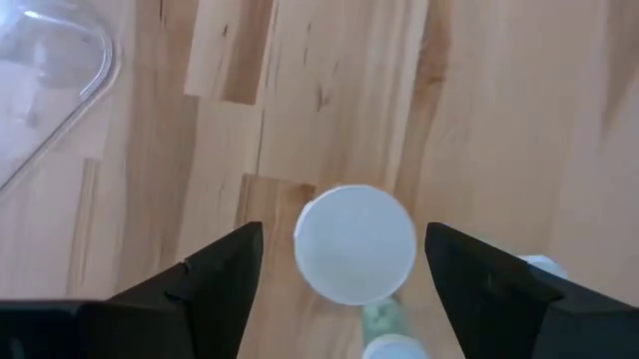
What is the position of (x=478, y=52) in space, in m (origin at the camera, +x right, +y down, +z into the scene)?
(0.089, -0.074, 0.183)

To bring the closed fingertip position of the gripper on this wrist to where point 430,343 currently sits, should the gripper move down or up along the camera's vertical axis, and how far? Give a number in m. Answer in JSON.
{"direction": "down", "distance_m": 0.075}

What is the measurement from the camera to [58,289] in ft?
0.65

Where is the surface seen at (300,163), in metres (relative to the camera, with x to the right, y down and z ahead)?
(-0.013, -0.011, 0.190)

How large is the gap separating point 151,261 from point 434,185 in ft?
0.58

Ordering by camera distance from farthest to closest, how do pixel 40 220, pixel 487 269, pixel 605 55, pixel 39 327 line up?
pixel 40 220
pixel 605 55
pixel 487 269
pixel 39 327

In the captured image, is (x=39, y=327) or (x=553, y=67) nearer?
(x=39, y=327)

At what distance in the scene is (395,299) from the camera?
0.19 metres

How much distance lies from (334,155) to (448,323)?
118 millimetres

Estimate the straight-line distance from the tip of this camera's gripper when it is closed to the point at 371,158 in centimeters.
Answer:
8.7

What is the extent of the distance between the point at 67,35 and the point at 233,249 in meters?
0.20

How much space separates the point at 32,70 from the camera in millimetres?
197

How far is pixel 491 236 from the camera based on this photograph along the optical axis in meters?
0.18

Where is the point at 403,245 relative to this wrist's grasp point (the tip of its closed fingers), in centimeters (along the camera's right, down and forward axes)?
(2.2, 0.6, 1.7)

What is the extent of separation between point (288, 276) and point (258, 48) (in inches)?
5.36

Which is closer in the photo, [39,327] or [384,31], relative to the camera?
[39,327]

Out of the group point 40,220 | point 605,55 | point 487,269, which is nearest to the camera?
point 487,269

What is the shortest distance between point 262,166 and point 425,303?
0.409 ft

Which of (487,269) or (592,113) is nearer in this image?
(487,269)

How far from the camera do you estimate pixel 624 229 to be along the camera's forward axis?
17.9 cm

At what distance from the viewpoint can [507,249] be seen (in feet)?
0.60

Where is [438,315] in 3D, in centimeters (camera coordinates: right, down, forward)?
(6.8, 7.8, 18.6)

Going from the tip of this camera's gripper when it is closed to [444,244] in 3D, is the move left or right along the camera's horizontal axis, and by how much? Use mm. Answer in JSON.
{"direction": "right", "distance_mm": 25}

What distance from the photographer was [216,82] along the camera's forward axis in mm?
192

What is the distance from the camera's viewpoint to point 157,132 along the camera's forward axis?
19.4 centimetres

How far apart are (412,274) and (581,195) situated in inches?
4.12

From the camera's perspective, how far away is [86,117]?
19.5 centimetres
